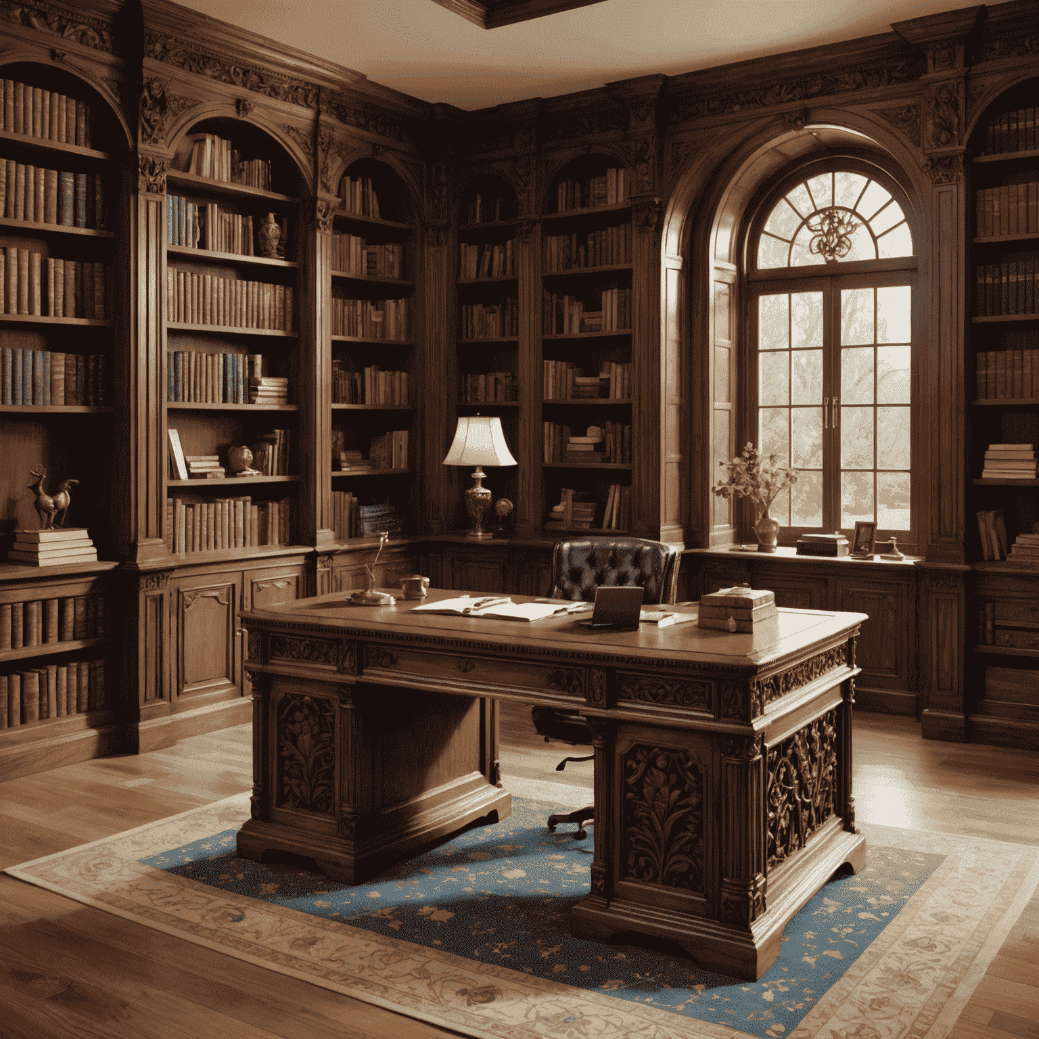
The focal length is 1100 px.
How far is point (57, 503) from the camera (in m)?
4.977
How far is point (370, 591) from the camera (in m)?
3.902
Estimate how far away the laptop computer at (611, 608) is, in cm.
337.7
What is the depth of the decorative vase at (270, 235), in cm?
594.5
